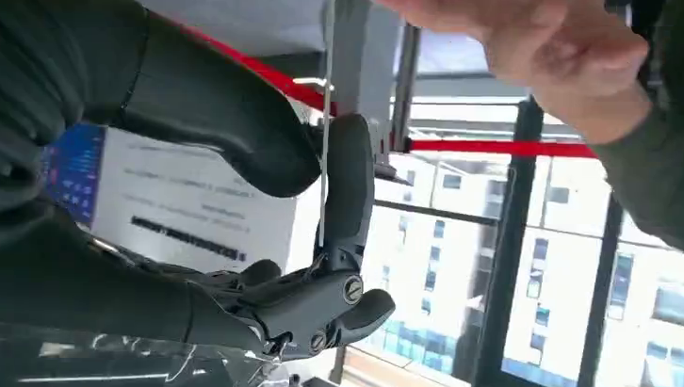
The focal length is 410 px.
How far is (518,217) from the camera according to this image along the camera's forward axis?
323.5 centimetres

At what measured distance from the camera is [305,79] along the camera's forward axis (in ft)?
10.772

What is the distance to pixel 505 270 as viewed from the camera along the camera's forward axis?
3.207 meters

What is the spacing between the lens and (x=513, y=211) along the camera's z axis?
3251 mm

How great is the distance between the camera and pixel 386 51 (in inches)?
55.06

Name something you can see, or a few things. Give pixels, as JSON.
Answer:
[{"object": "card", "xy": [329, 107]}]

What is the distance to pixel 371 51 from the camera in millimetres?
1319

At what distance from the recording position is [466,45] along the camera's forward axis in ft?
9.301
